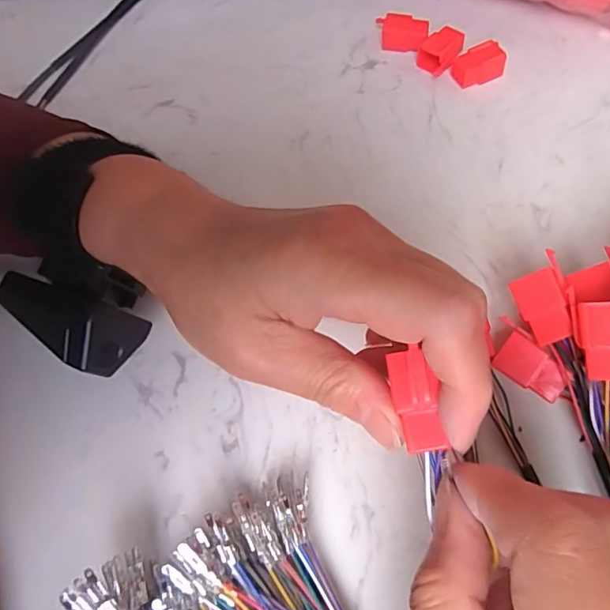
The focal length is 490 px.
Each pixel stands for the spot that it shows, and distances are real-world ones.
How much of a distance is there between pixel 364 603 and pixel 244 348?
11.5 centimetres

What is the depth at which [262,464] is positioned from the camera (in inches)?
8.84

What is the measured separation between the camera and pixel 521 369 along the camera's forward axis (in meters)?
0.204

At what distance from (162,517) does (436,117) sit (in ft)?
0.863

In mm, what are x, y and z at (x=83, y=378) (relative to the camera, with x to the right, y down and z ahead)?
(-108, 35, 255)

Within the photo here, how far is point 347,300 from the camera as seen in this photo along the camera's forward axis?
5.43 inches

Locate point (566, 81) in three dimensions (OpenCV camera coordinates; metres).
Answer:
(0.170, -0.145, 0.294)

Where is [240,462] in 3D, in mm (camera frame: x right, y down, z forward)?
(-28, 69, 227)

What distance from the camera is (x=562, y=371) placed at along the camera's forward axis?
0.201 m

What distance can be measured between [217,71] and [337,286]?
267 millimetres

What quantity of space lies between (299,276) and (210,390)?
12.1 cm

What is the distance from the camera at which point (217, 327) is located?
0.525 feet

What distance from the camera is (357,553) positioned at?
204 mm

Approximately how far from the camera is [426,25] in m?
0.315

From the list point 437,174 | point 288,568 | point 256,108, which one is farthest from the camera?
point 256,108

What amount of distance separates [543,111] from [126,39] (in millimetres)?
307

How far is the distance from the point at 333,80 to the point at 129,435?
0.815ft

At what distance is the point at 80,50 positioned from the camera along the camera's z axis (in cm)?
37.0

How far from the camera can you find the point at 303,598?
7.66 inches

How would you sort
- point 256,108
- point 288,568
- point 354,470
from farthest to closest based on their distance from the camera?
point 256,108 → point 354,470 → point 288,568

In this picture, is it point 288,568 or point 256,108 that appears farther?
point 256,108

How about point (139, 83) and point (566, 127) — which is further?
point (139, 83)

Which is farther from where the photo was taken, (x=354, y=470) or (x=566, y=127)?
(x=566, y=127)
